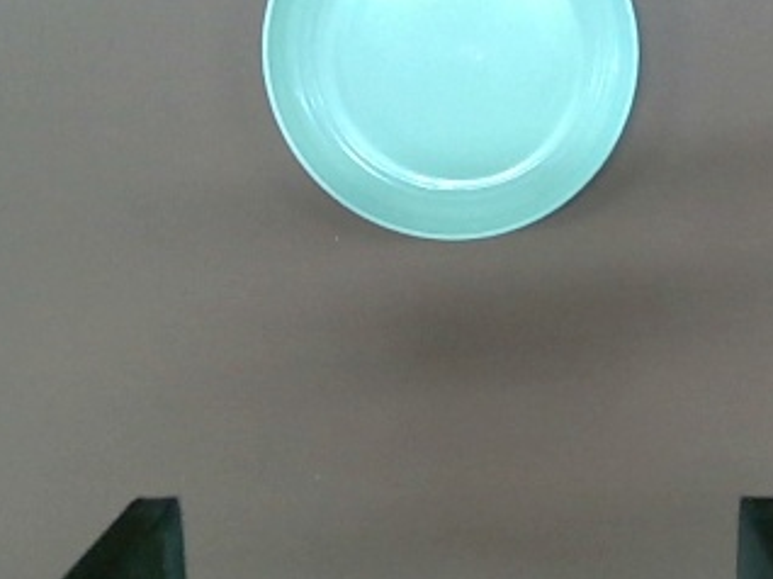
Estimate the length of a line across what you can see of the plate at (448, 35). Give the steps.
True span ≈ 19.5 cm
Opposite edges: (267, 24), (635, 77)
Span in pixels = √((635 - 267)² + (77 - 24)²) = 372 px
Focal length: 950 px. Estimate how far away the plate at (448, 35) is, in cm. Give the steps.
Distance = focal length × true span / span in pixels = 950 × 19.5 / 372 = 49.8 cm
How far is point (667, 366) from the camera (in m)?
0.552
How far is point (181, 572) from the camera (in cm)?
15.8
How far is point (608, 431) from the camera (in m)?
0.560
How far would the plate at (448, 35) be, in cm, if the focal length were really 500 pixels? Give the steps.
Distance = focal length × true span / span in pixels = 500 × 19.5 / 372 = 26.2 cm
